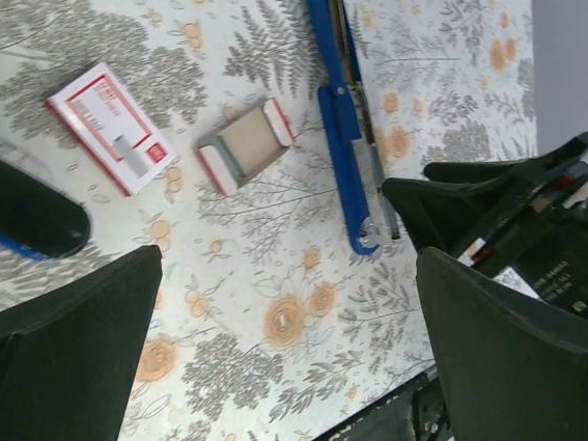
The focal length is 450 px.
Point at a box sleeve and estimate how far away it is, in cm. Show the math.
Location: (108, 128)
Edge pixels: (74, 79), (152, 178)
Span in pixels = sqrt((152 - 74)^2 + (178 - 79)^2) = 126 px
Actual span: about 6.7 cm
Distance = focal length * actual span / span in pixels = 450 * 6.7 / 126 = 23.9 cm
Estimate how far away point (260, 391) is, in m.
0.334
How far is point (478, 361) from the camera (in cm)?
9.9
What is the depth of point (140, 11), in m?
0.271
